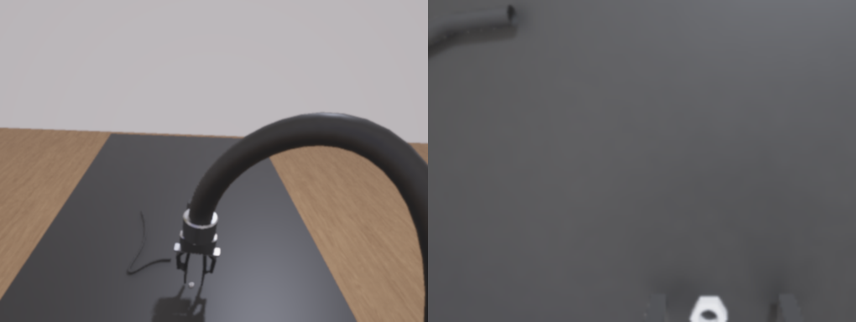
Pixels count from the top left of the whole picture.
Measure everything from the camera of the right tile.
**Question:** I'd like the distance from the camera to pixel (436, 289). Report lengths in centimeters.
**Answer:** 17.7

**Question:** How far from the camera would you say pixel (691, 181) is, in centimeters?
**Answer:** 15.4

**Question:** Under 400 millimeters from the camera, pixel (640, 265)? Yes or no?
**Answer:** yes

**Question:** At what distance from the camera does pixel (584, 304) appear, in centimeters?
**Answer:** 16.8

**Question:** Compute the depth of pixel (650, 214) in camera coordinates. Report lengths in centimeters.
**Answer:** 15.8

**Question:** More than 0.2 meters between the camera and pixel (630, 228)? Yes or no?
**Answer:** no

